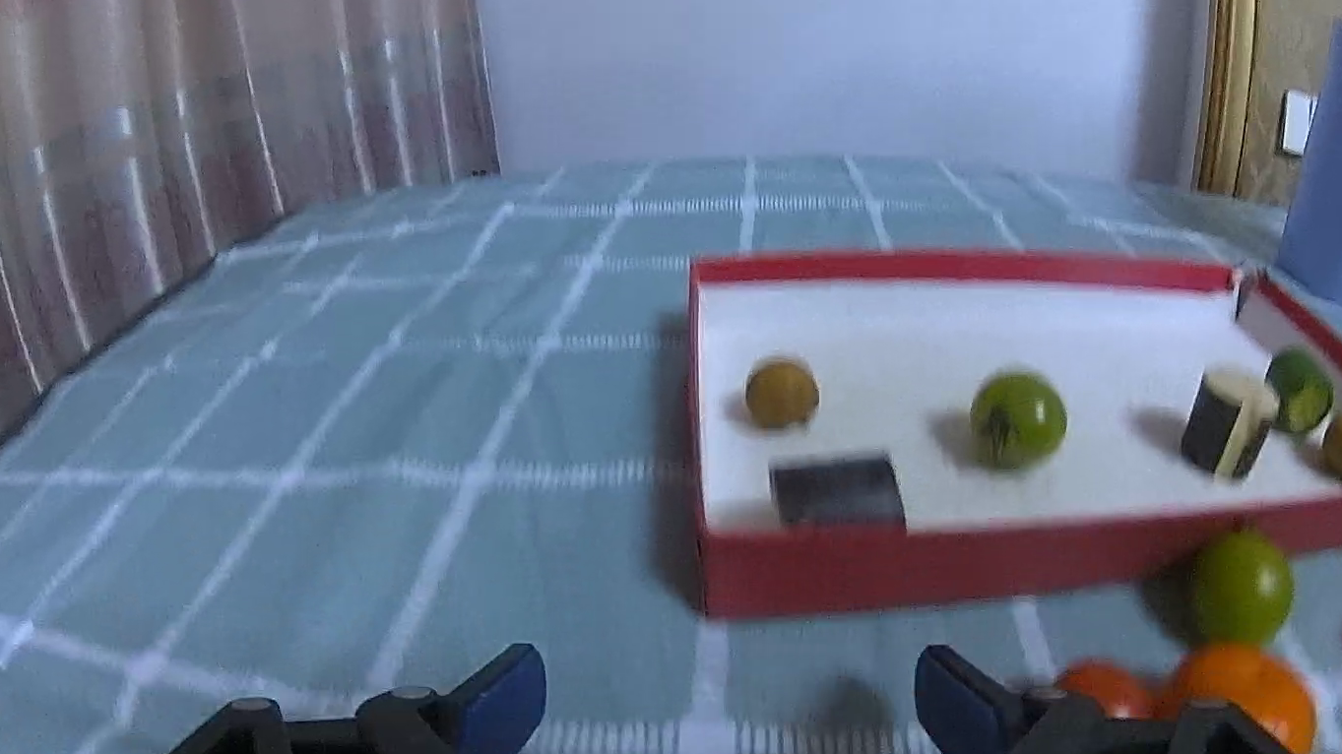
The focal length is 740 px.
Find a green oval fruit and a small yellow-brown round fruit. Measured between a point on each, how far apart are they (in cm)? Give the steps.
Green oval fruit: pixel (1017, 412), depth ≈ 22.7 cm
Small yellow-brown round fruit: pixel (782, 390), depth ≈ 25.4 cm
Offset in the image plane ≈ 7.6 cm
Depth offset = 25.4 − 22.7 = 2.7 cm
Total distance = √(offset in the image plane² + depth offset²) = √(7.6² + 2.7²) = 8.1 cm
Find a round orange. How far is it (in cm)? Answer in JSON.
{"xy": [1242, 674], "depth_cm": 13.4}
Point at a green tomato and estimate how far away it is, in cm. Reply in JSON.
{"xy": [1242, 582], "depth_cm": 16.4}
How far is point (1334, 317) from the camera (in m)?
0.379
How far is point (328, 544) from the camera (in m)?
0.223
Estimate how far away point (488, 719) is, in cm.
11.3
